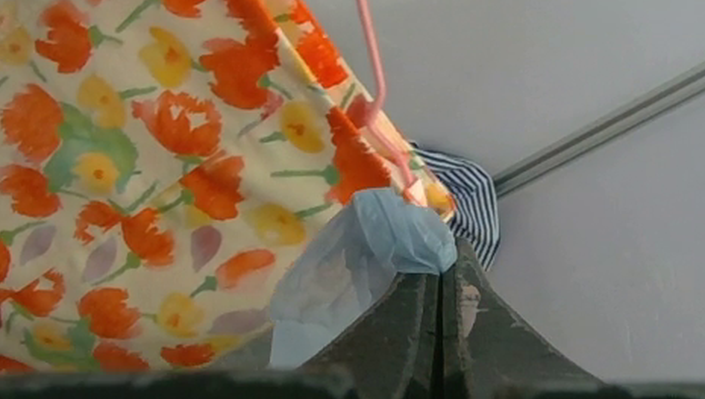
Input: Point x=31, y=240 further away than point x=449, y=160? (Y/N)
Output: N
Input: what depth is point x=152, y=157 at
Answer in cm. A rough figure will do.
Output: 35 centimetres
Input: How far back from point x=284, y=105 is point x=451, y=2 along the optical axis (cm)? A rough figure will do.
Output: 34 centimetres
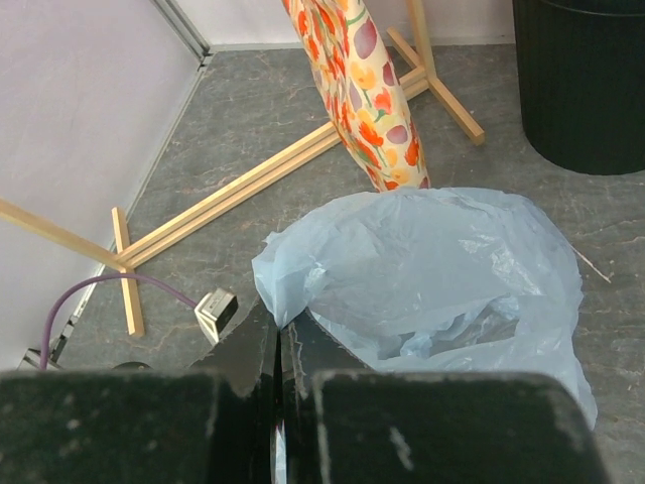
Input: Point x=586, y=257 further away than point x=466, y=224? (Y/N)
Output: Y
Input: what depth is point x=415, y=161 at
Answer in cm. A rough figure will do.
Output: 45 centimetres
Input: How far back from point x=596, y=179 is point x=505, y=23 along the optical axis (cm)? A rough figure will do.
Output: 11 centimetres
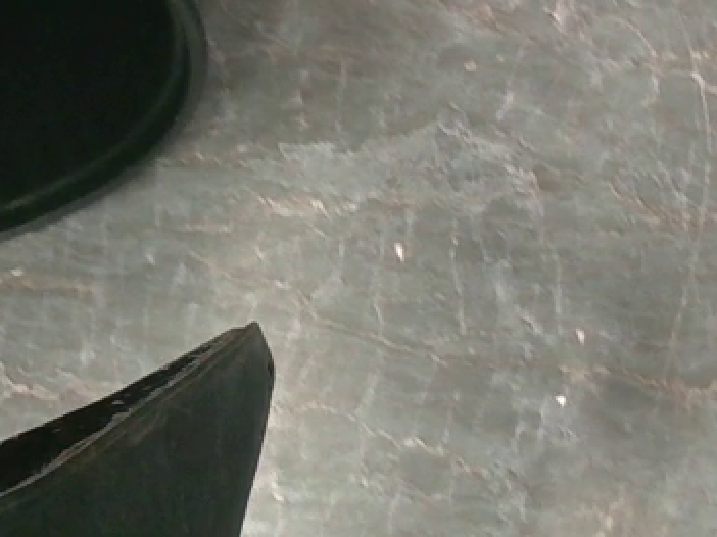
Input: Point x=246, y=403 further away than point x=466, y=27? (Y/N)
Output: N
Input: what depth is point x=540, y=429 at
Answer in cm. A rough figure will do.
Output: 31 centimetres
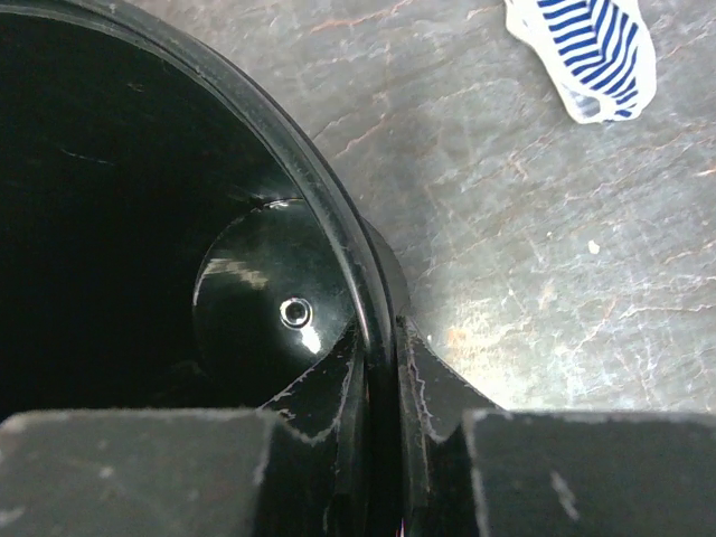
Input: what depth is point x=102, y=178 at
Answer in cm. A rough figure will do.
Output: 20 centimetres
